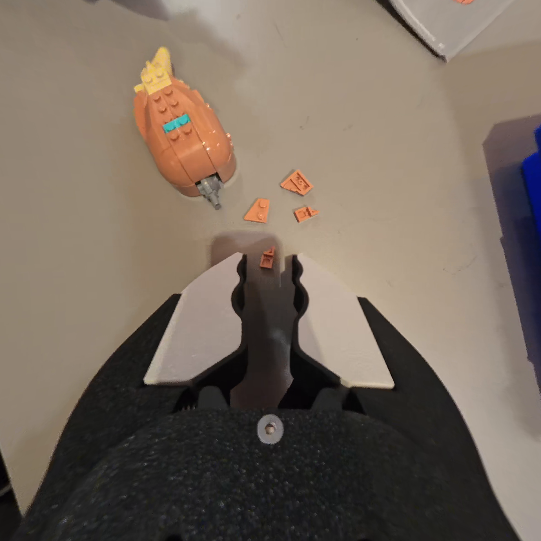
What is the distance between the camera and the orange-brown model at column 181, row 140, in centimeters? -> 12.9
is point column 427, row 283 behind point column 223, row 289 depth-wise
Yes or no? -> Yes.
What is the depth value of the table at column 380, row 146, in centimeters? -> 15.7
